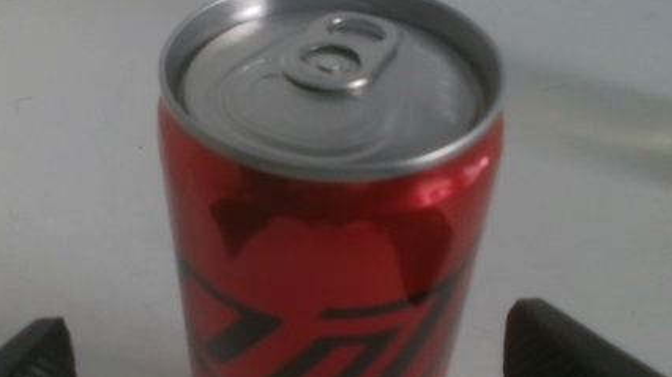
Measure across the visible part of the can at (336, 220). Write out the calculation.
True size ≈ 5.1 cm
Opposite edges: (171, 220), (483, 220)
Size in pixels = 483 − 171 = 312 px
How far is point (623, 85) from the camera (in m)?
0.38
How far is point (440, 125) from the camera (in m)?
0.11
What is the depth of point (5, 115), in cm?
34.4
